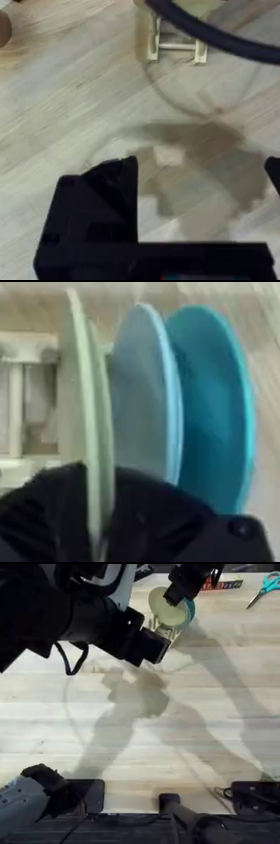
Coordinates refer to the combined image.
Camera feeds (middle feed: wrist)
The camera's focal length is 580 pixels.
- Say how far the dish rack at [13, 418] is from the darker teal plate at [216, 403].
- around 4.7 inches
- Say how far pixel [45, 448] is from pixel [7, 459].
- around 1.0 inches
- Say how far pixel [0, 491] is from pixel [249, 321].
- around 6.7 inches
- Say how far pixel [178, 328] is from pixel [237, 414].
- around 2.5 inches
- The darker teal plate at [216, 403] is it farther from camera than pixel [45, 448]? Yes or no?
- no
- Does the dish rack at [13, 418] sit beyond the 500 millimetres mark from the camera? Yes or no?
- no
